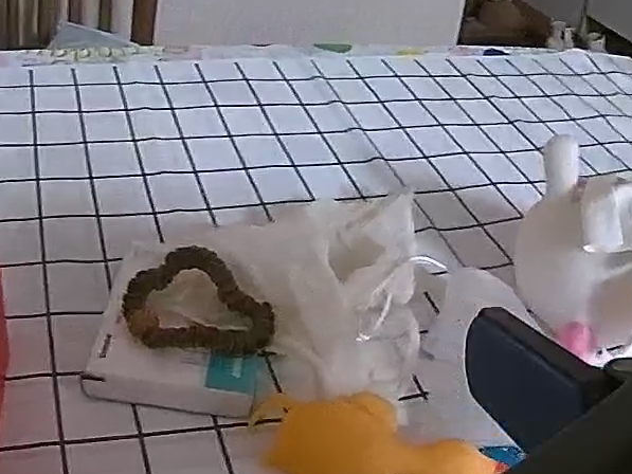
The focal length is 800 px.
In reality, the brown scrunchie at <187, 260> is 0.053 meters wide.
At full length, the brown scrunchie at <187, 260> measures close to 0.080 meters.
